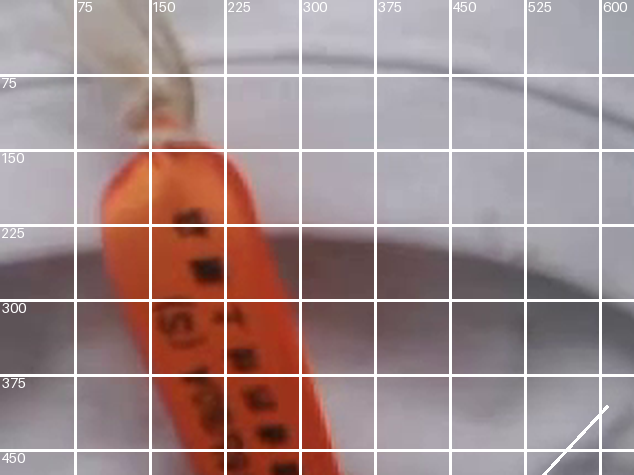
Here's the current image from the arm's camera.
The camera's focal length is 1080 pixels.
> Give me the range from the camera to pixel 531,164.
I'd say 11.5 cm.
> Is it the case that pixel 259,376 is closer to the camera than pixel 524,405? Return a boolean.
true
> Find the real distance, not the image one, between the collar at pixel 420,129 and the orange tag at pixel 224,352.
They're about 3.1 cm apart.
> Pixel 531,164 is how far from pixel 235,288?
Approximately 3.6 cm.
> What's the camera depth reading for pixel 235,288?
9.8 cm from the camera.
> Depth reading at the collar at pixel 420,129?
It's about 11.3 cm away.
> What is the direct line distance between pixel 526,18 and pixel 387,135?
I'd say 1.9 cm.
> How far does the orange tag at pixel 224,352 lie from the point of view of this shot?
It's roughly 10.0 cm from the lens.
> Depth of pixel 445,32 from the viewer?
I'd say 11.4 cm.
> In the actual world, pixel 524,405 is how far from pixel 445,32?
It comes to 4.2 cm.
